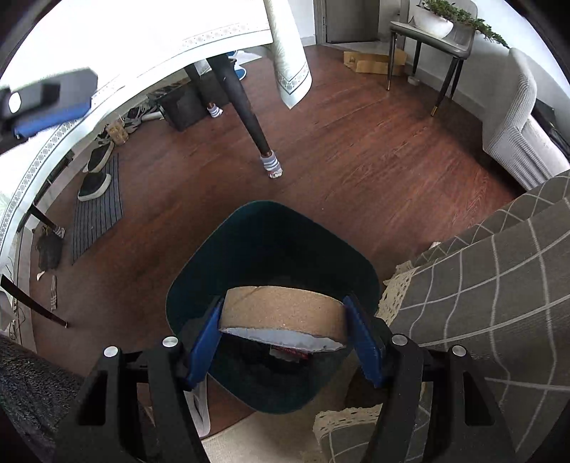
Question: Give me the depth of the brown cardboard tape roll located at column 285, row 308.
[a] 14.7 inches
[b] 7.5 inches
[c] 3.8 inches
Answer: c

Question: Depth estimate for pixel column 405, row 305, please.
[a] 24.3 inches
[b] 6.2 inches
[c] 12.3 inches
[d] 3.1 inches
Answer: b

Question: From the camera, how far is pixel column 397, row 87?
[a] 37.1 inches
[b] 20.6 inches
[c] 6.4 inches
[d] 11.5 inches
Answer: a

Question: Please tell me whether pixel column 300, row 77 or the mat located at column 98, row 207 is farther from the camera.
[a] pixel column 300, row 77
[b] the mat located at column 98, row 207
Answer: b

Question: What's the distance to the bin located at column 271, row 242 from the camera position?
[a] 7.1 inches
[b] 1.6 inches
[c] 3.3 inches
[d] 15.2 inches
Answer: d

Question: Tell me the distance from the camera to pixel column 223, row 151.
[a] 30.1 inches
[b] 14.2 inches
Answer: a

Question: Of pixel column 156, row 151 and pixel column 358, row 180, which lies nearer to the camera?
[a] pixel column 358, row 180
[b] pixel column 156, row 151
Answer: a

